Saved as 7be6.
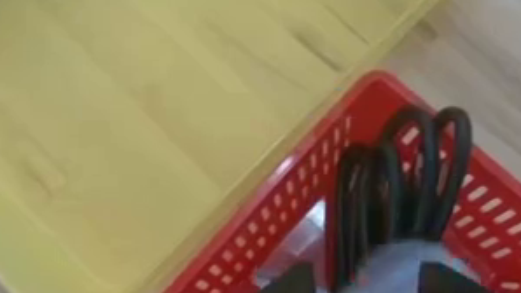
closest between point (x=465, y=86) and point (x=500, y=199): Point (x=500, y=199)
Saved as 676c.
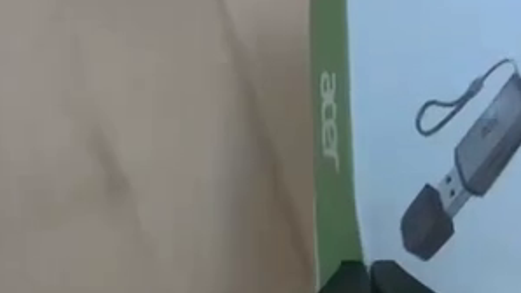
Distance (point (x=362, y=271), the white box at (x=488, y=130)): 54 mm
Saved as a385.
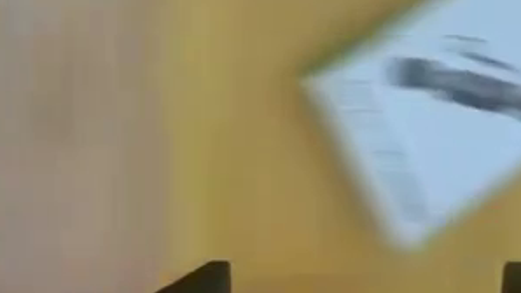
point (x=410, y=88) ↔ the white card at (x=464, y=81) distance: 25 mm
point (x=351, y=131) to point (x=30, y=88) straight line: 106 mm
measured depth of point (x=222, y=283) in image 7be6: 226 mm
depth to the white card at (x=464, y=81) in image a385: 214 mm
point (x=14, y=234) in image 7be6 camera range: 258 mm
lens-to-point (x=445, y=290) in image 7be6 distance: 87 mm
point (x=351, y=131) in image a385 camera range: 202 mm
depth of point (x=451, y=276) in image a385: 251 mm
